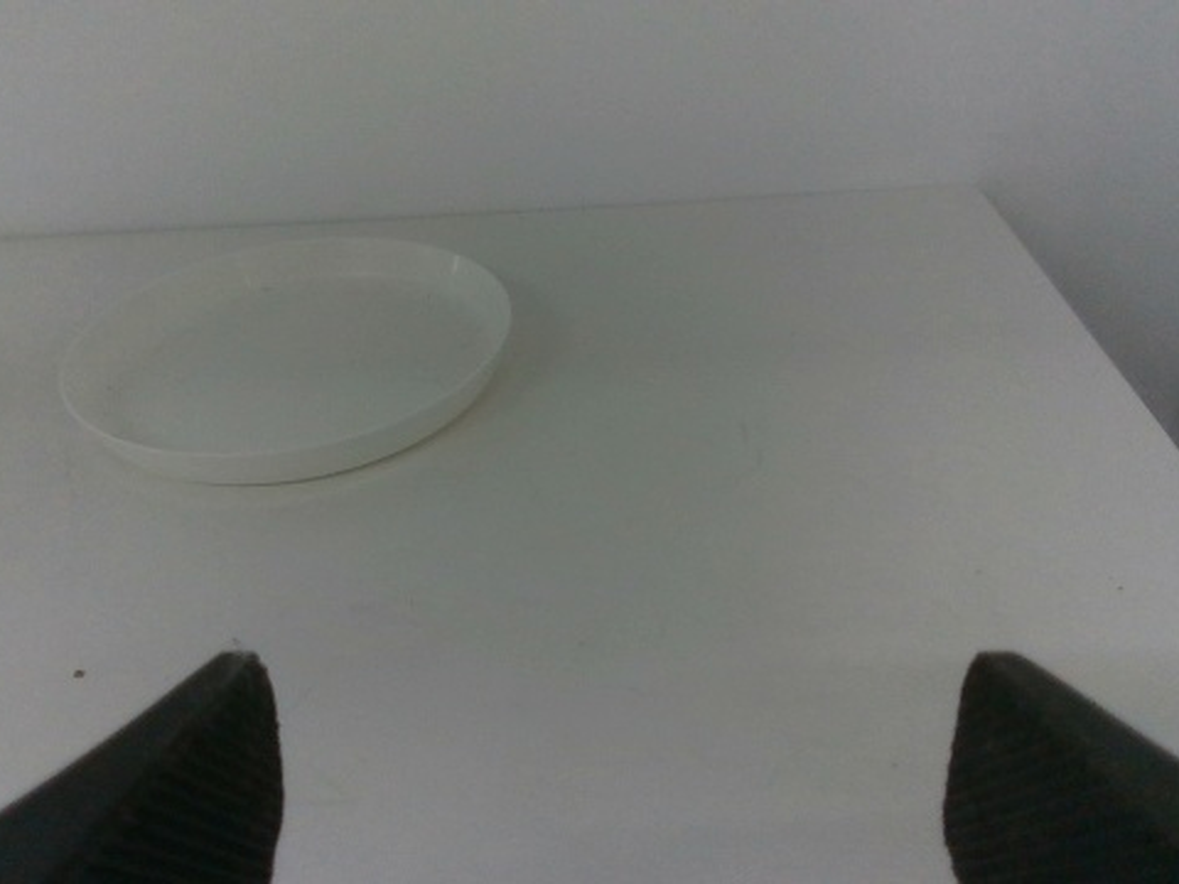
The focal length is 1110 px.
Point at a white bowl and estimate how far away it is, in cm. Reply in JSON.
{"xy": [293, 362], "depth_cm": 48.4}
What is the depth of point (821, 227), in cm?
58.1
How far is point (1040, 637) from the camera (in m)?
0.327
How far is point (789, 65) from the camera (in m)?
0.574
